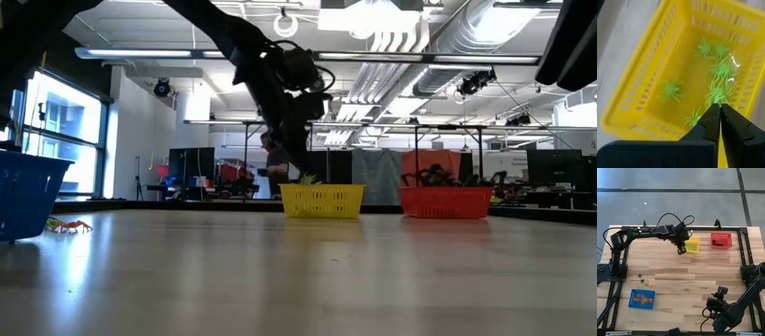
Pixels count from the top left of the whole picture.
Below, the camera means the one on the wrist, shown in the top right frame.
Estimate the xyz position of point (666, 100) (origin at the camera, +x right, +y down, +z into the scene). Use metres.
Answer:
(-0.016, 0.020, 0.183)

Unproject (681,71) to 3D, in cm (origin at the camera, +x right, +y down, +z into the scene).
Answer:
(0.2, -1.5, 18.6)

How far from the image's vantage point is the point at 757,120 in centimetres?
17.0

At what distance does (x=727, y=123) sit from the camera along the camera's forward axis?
0.249 feet

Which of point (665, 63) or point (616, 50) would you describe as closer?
point (665, 63)

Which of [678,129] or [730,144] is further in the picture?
[678,129]

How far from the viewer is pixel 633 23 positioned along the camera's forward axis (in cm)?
21.0

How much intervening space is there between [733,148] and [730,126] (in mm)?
10

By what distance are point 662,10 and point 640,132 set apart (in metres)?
0.113

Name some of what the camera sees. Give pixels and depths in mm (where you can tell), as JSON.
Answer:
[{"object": "yellow mesh basket", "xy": [641, 88]}, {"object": "light green spider trinket", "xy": [715, 94], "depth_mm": 171}]

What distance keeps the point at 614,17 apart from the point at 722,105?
193 millimetres

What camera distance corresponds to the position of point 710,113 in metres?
0.084

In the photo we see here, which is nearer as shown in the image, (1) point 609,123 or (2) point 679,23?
(1) point 609,123

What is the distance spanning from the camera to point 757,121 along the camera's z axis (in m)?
0.170

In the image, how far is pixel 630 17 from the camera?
0.212m

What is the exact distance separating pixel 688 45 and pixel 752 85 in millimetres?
95

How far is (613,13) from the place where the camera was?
21.6 centimetres

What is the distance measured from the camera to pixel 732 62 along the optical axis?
17.7 centimetres
